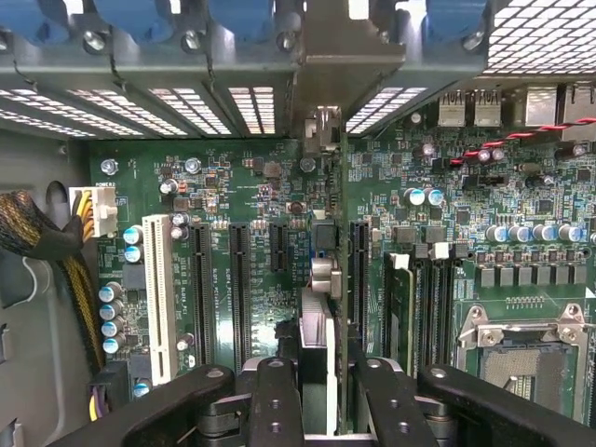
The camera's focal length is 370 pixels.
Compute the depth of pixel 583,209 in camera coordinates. The camera is 19.9 centimeters from pixel 583,209.
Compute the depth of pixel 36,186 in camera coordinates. The camera is 15.5 centimeters from pixel 36,186.
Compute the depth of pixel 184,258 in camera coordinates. The camera is 19.2 centimeters from pixel 184,258.
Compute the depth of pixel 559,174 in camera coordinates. The camera is 19.6 centimeters from pixel 559,174.
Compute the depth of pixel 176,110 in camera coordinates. The camera is 12.0 centimeters from pixel 176,110.
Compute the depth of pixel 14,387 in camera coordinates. The camera is 14.2 centimeters from pixel 14,387.
